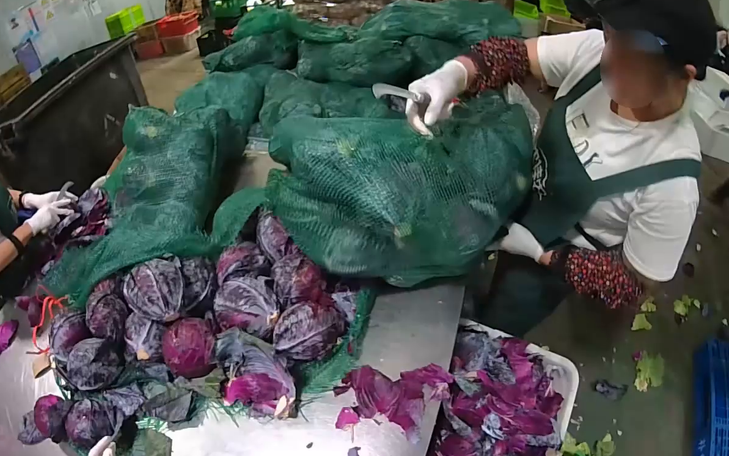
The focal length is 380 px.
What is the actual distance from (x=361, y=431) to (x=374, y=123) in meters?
0.535

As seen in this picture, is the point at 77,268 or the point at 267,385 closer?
the point at 267,385

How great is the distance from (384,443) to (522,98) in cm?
153.2

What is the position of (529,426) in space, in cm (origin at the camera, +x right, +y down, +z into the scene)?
(35.1, 38.8, 63.5)

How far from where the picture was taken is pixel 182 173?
873mm

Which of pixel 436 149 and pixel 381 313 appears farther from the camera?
pixel 381 313

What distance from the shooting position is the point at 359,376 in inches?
25.50

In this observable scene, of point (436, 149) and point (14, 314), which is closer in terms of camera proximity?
point (436, 149)

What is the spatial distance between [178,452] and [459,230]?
64.6 centimetres

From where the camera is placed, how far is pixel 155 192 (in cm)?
87.5

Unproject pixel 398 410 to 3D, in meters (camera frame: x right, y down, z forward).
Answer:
(0.068, 0.315, 0.601)

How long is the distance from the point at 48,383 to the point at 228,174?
782 millimetres

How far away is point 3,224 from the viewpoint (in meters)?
0.720

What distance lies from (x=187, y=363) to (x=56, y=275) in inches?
20.60

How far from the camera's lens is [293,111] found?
113.5 centimetres

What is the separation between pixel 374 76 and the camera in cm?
138.2

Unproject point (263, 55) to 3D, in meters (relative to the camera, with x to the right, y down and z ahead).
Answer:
(-0.406, -0.743, 1.440)

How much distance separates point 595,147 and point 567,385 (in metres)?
0.610

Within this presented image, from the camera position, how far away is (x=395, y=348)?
693 mm

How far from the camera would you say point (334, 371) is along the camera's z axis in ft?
2.135

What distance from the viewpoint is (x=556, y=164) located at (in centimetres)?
67.7
